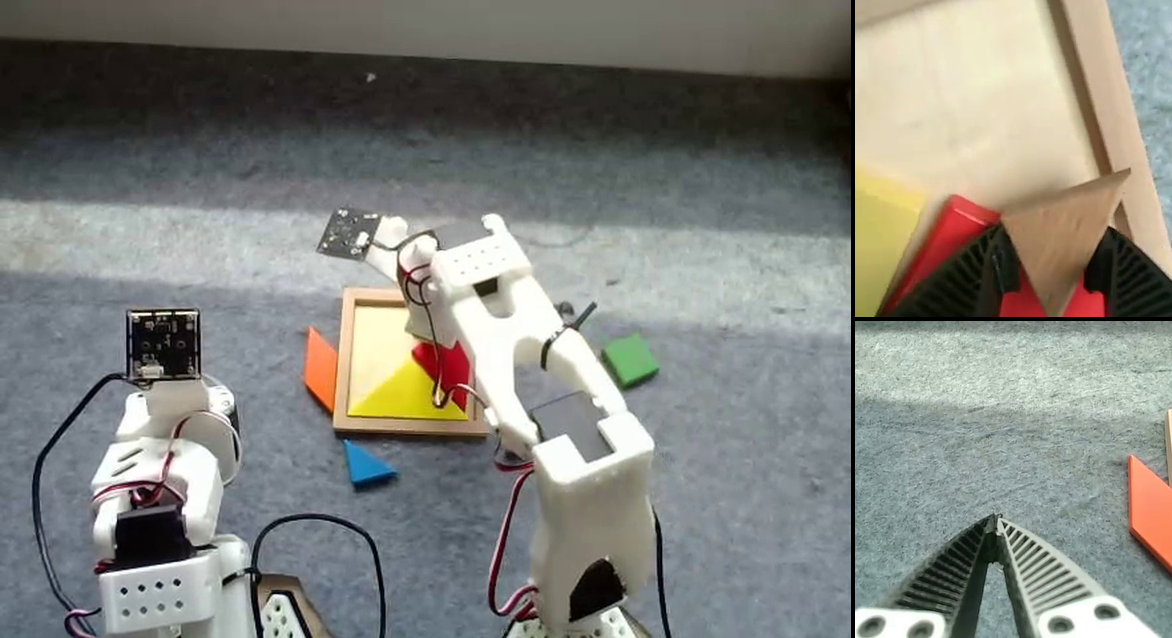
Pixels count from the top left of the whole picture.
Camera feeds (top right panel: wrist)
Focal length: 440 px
Question: For this image, is the camera closer to pixel (1010, 179) or not, when compared with the tan wooden triangle at (1063, 224)?
Answer: No.

Question: Quick one: depth of the square wooden tray at (1101, 67)? A rough figure will do.
Answer: 0.11 m.

Question: Compute the depth of pixel (1024, 48) in camera coordinates. A rough figure will do.
Answer: 0.11 m.

Question: how far away is pixel (1140, 132) from the camera in this shot
A rough figure will do.
Answer: 0.11 m.

